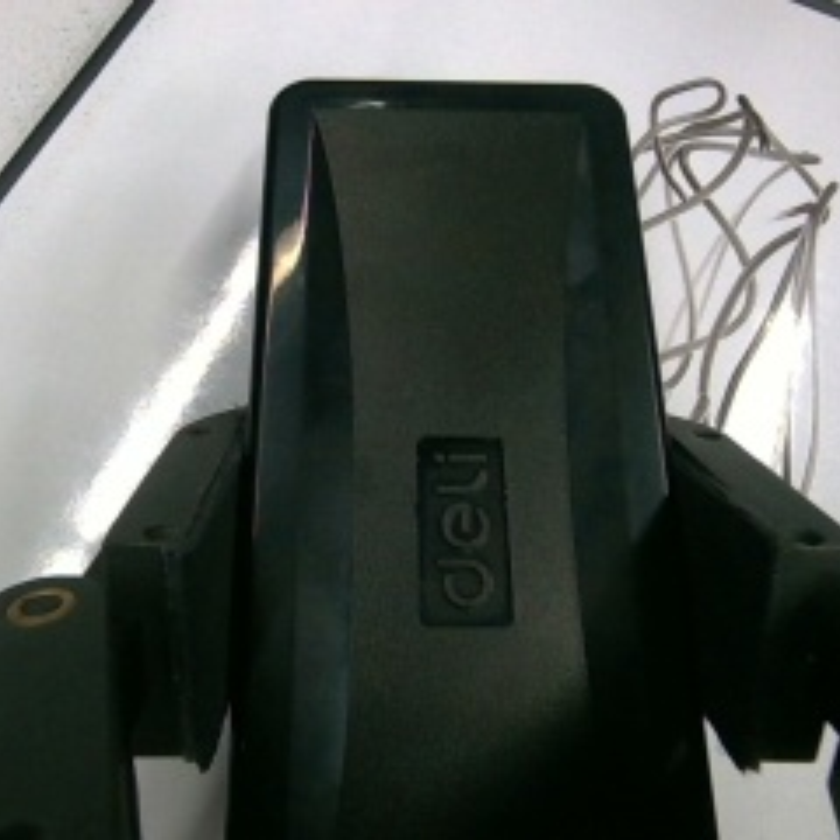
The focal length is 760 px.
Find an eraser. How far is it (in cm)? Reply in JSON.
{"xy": [449, 456], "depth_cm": 7.9}
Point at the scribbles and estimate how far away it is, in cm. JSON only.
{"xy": [729, 264], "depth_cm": 13.1}
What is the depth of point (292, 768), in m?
0.070
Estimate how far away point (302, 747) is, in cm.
7.0
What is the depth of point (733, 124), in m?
0.141
